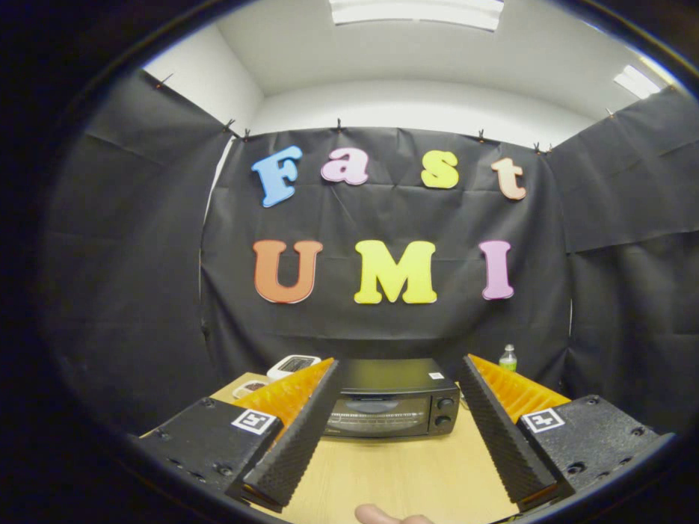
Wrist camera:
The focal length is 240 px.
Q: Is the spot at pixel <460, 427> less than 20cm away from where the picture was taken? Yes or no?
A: No
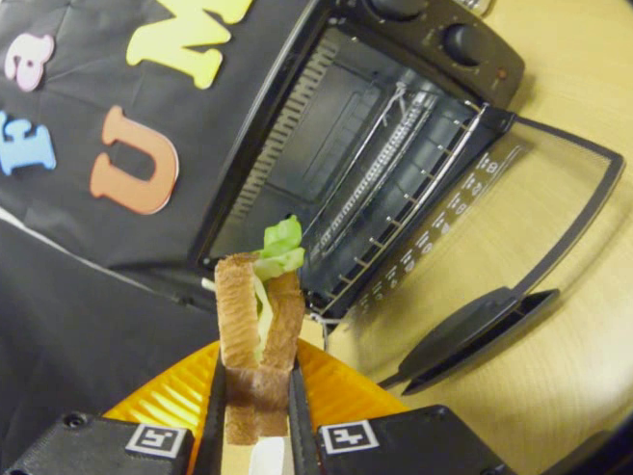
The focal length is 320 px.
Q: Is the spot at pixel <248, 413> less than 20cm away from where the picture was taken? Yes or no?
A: Yes
